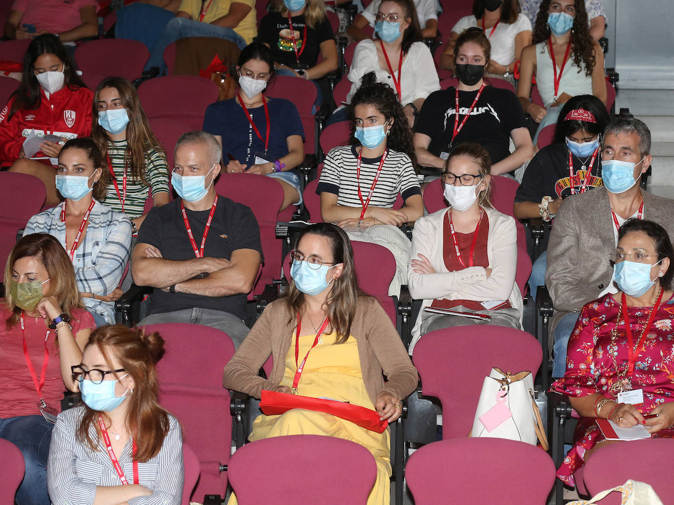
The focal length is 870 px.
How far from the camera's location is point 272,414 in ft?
10.9

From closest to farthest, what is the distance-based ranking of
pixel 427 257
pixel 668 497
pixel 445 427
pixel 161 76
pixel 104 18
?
pixel 668 497 → pixel 445 427 → pixel 427 257 → pixel 161 76 → pixel 104 18

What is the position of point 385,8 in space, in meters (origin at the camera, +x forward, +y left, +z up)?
(6.06, -0.34, 1.70)

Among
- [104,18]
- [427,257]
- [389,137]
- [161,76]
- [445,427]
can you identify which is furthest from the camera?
[104,18]

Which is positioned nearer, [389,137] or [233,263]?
[233,263]

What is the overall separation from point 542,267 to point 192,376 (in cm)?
182

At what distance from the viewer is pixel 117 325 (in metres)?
3.04

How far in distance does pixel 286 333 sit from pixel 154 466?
32.6 inches

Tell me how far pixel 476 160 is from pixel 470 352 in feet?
3.59

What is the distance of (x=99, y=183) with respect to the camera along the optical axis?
460 centimetres

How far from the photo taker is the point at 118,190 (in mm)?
4771

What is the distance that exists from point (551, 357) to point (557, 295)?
0.92ft

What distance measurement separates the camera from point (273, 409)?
3.25 metres

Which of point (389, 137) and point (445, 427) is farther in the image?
point (389, 137)

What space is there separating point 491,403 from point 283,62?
427cm

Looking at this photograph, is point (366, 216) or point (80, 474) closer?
point (80, 474)

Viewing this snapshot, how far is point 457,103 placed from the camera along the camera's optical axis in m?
5.38

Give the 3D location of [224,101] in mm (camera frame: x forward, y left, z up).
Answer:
(5561, 712, 962)

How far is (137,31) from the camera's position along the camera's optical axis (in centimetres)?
722

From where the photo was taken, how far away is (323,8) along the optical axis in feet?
22.0

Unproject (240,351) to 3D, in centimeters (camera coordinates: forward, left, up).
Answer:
(349, 38, -40)

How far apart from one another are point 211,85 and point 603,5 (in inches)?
155

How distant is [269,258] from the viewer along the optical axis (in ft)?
15.8
